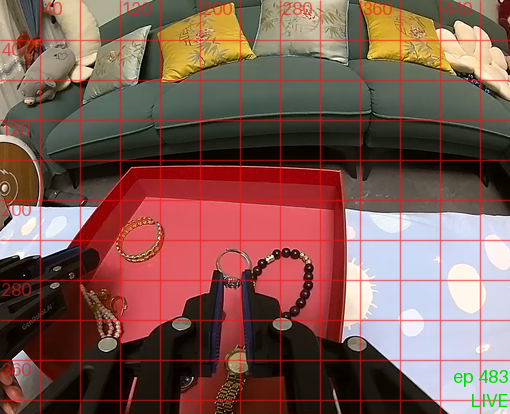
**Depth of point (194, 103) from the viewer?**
Depth: 69.9 cm.

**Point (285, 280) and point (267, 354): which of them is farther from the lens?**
The more distant is point (285, 280).

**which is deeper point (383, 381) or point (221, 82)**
Point (221, 82), I'd say.

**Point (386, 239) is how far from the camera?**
About 20.6 cm.

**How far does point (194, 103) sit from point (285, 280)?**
About 67.2 cm, straight-line.

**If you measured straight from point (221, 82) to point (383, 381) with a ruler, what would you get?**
About 83.8 cm apart.

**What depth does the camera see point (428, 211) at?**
Estimated at 70.7 cm.

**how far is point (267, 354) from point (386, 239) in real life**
Looks like 18.4 cm.

